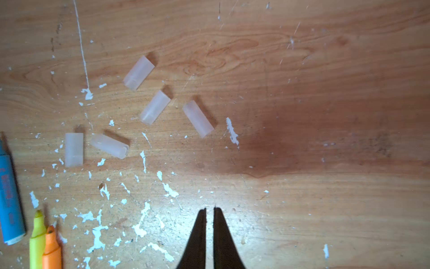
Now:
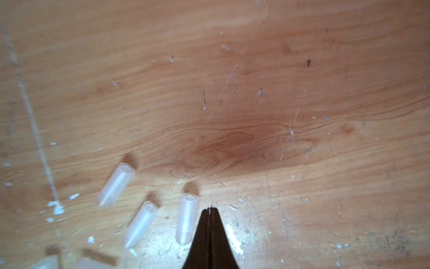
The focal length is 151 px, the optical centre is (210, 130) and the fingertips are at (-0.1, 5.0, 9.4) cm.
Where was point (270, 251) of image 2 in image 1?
[262, 144]
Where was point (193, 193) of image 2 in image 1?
[201, 88]
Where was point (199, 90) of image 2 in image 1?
[216, 2]
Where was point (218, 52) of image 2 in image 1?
out of view
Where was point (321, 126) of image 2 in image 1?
[318, 37]
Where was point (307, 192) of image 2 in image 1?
[300, 94]
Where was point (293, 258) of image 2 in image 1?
[283, 151]
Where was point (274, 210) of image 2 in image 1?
[270, 108]
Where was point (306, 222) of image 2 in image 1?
[297, 121]
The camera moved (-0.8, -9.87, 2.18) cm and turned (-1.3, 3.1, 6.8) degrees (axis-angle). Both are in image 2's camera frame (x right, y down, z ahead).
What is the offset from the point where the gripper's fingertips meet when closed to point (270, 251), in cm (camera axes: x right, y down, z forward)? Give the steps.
Match in image 1: (262, 144)
Lens distortion: small
Without the rotation = (262, 144) rotated by (1.3, -3.1, -6.8) degrees = (254, 135)
Shift in y = 135 - 251 = -116 px
Pixels from centre = 135 - 130 = 5 px
Depth = (focal length × move down - pixels from centre × move ahead) / shift = (151 × (-9.87) - 5 × 2.18) / (-116) = (-1490.37 - 10.9) / (-116) = -1501.27 / (-116) = 12.9 cm
Right of the camera ≈ 5.2 cm
Down from the camera ≈ 9.8 cm
From the fingertips = (right, down, depth) - fingertips = (5.2, 9.8, 12.9) - (-0.1, 5.0, 9.4) = (5.3, 4.8, 3.5) cm
Between the fingers? no
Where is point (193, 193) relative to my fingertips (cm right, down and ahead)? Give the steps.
Match in image 1: (201, 88)
Lens distortion: small
Without the rotation = (201, 88) rotated by (1.3, -3.1, -6.8) degrees = (188, 86)
Shift in y = 86 - 193 = -107 px
Pixels from centre = 86 - 130 = -44 px
Depth = (focal length × move down - pixels from centre × move ahead) / shift = (151 × (-9.87) - (-44) × 2.18) / (-107) = (-1490.37 - (-95.92)) / (-107) = -1394.45 / (-107) = 13.0 cm
Right of the camera ≈ -1.4 cm
Down from the camera ≈ 5.1 cm
From the fingertips = (right, down, depth) - fingertips = (-1.4, 5.1, 13.0) - (-0.1, 5.0, 9.4) = (-1.3, 0.1, 3.6) cm
Between the fingers? no
